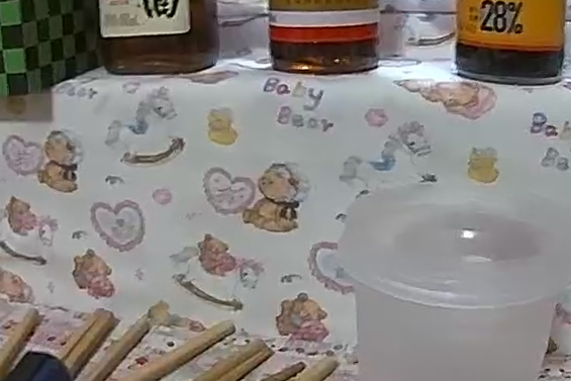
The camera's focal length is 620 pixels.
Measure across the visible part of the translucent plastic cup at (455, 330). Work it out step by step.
True size ≈ 7.5 cm
Opposite edges: (355, 313), (545, 347)
Size in the image = √((545 - 355)² + (347 - 313)²) = 193 px
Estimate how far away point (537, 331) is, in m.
0.216
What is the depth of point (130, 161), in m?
0.326
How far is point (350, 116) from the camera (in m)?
0.299
